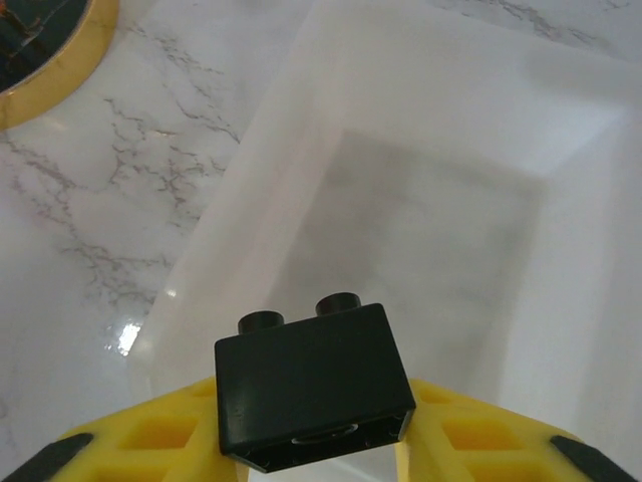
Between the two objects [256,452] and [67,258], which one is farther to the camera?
[67,258]

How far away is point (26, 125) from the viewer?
0.721 feet

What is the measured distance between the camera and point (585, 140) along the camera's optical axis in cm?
15.0

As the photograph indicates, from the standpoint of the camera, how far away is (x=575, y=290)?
0.155m

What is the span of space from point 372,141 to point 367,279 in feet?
0.235

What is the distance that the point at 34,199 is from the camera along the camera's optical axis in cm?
20.7

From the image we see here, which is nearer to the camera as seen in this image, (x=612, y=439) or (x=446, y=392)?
(x=446, y=392)

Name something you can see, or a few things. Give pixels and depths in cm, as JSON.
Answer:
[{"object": "black brick", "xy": [311, 387], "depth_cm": 6.2}]

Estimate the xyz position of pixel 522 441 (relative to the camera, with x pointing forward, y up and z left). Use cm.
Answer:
(6.3, -3.2, -3.3)

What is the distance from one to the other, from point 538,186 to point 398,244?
6.8 cm

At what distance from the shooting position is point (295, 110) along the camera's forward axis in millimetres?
213

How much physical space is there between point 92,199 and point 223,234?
74 millimetres

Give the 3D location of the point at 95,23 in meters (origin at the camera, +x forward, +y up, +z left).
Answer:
(0.219, 0.124, 0.126)

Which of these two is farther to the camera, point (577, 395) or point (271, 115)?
point (271, 115)

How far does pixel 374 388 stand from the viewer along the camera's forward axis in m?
0.062

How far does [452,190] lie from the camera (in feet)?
0.631

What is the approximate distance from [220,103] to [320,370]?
189 millimetres

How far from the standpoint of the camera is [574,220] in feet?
0.505
